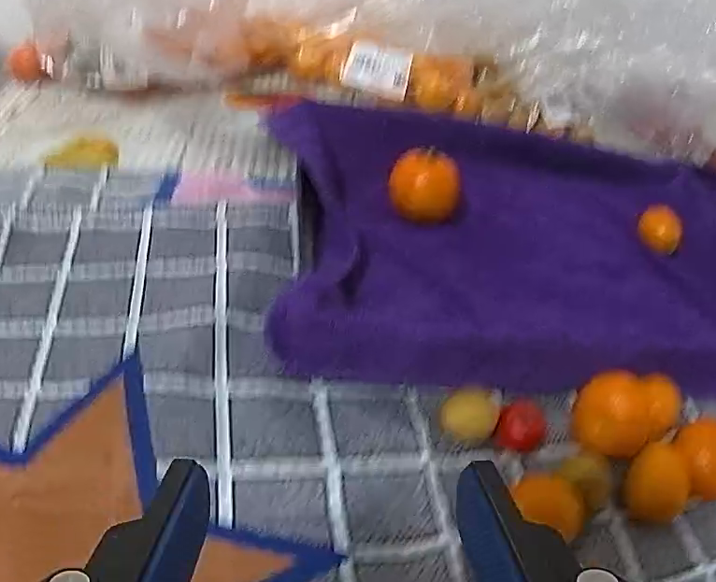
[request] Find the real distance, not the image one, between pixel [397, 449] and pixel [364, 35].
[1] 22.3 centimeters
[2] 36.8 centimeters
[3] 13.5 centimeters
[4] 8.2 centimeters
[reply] 2
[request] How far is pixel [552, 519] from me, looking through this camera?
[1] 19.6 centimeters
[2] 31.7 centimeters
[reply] 1
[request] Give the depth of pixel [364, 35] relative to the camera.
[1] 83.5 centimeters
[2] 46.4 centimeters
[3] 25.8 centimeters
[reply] 2
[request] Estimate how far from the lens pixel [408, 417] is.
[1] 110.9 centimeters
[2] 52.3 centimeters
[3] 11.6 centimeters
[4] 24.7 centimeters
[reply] 4
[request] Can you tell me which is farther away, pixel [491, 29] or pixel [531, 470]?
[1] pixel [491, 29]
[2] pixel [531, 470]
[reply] 1
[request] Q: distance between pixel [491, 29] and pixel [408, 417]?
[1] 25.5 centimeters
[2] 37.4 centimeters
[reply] 2
